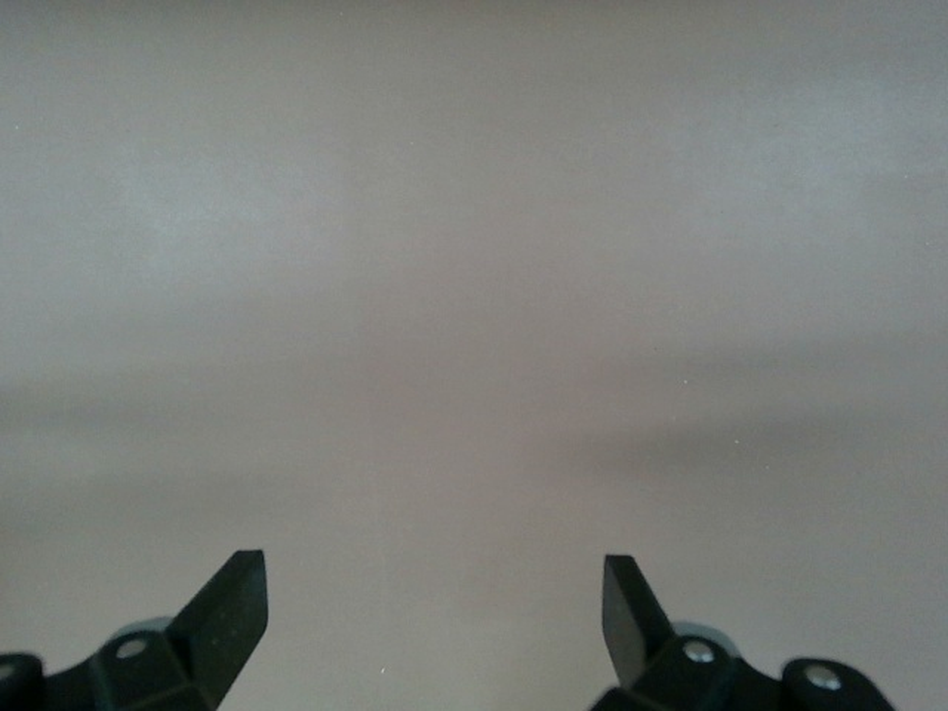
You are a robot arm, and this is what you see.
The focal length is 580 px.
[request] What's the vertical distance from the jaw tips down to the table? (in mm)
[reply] about 378 mm
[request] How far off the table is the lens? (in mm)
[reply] about 530 mm
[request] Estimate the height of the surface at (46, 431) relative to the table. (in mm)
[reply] about 0 mm
